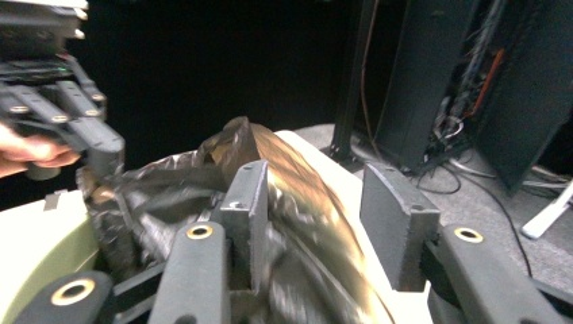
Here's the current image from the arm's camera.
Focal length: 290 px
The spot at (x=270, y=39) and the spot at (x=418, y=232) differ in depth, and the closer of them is the spot at (x=418, y=232).
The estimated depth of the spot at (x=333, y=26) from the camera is one hundred forty-three centimetres.
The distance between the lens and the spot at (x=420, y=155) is one hundred sixty-one centimetres.
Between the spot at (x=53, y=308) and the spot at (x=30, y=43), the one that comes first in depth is the spot at (x=53, y=308).
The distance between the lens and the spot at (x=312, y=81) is one hundred fifty-three centimetres.
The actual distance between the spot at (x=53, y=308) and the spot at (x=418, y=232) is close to seven centimetres.
